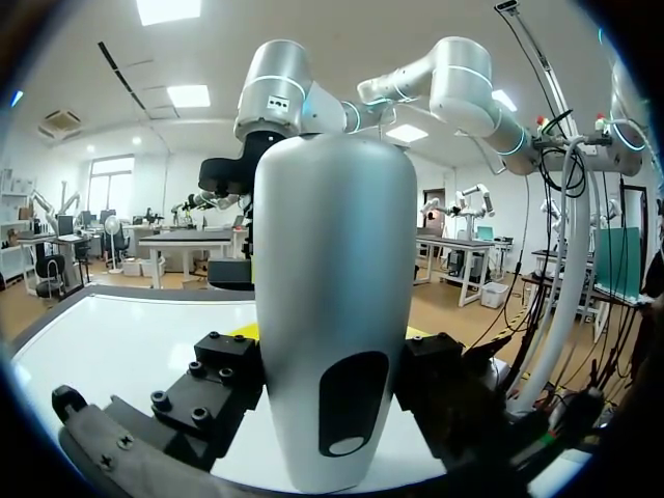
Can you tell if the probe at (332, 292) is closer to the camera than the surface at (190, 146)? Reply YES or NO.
YES
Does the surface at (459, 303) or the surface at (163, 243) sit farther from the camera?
surface at (459, 303)
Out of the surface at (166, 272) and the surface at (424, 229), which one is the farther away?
surface at (424, 229)
